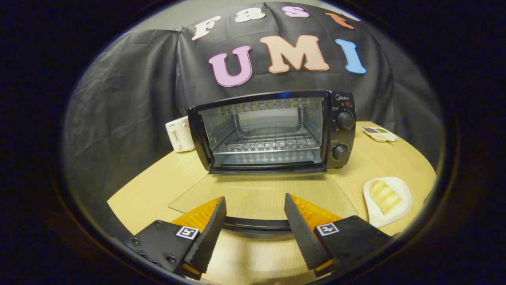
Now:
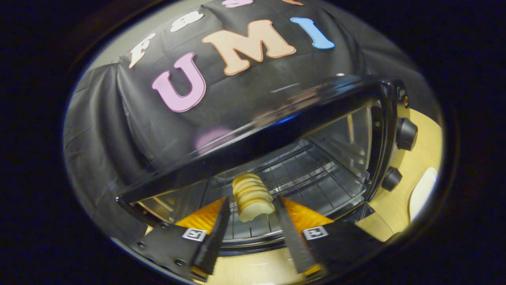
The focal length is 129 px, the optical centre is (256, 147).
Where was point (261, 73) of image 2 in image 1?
[295, 78]
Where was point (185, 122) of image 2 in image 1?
[224, 95]
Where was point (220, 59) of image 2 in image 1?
[269, 58]
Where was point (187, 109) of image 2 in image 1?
[231, 86]
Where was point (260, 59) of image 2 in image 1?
[298, 67]
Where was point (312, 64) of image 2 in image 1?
[337, 82]
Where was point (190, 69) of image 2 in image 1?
[244, 58]
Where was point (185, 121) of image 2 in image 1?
[224, 94]
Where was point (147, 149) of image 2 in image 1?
[180, 107]
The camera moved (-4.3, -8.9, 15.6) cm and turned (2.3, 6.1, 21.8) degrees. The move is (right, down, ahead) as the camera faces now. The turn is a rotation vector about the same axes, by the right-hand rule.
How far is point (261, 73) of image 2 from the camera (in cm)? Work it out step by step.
In image 1: (295, 78)
Lens distortion: too large to triangulate
Depth by eye ≈ 46.6 cm
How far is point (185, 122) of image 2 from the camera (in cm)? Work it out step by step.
In image 1: (224, 95)
Lens distortion: too large to triangulate
Depth by eye ≈ 58.9 cm
